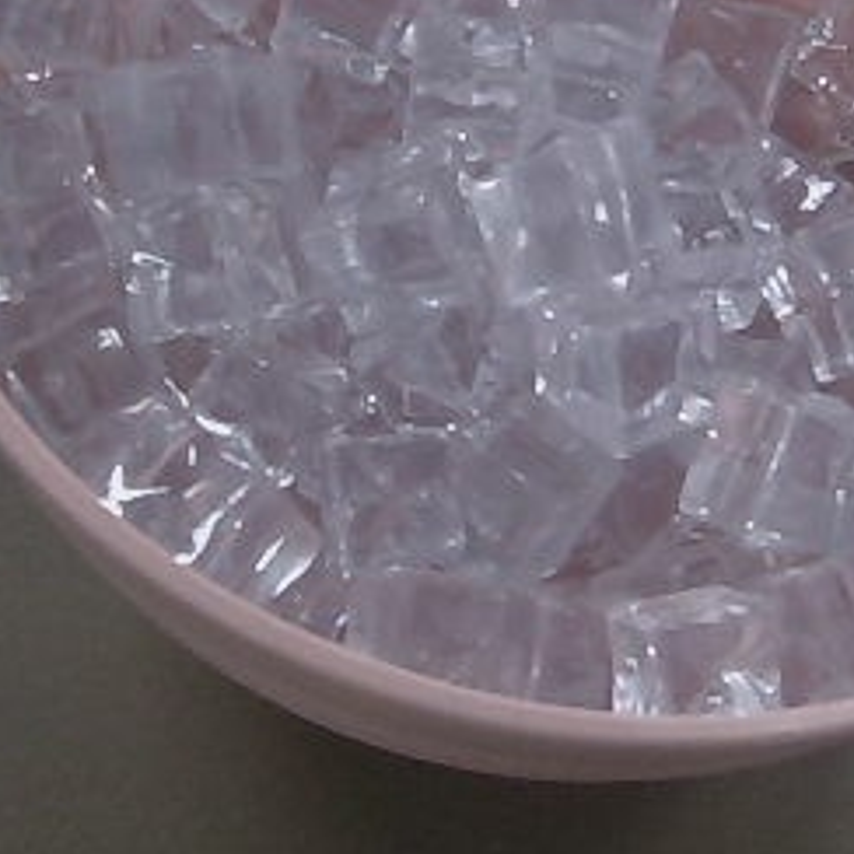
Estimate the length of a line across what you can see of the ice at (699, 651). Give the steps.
Actual span ~ 2.3 cm
Edge pixels: (614, 651), (782, 651)
Span in pixels = 782 - 614 = 168 px
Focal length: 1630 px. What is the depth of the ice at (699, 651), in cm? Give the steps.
Depth = focal length * actual span / span in pixels = 1630 * 2.3 / 168 = 22.3 cm
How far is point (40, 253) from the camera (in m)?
0.226
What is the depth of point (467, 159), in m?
0.260
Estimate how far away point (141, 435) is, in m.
0.218
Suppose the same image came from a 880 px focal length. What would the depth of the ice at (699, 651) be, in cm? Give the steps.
Depth = focal length * actual span / span in pixels = 880 * 2.3 / 168 = 12.0 cm
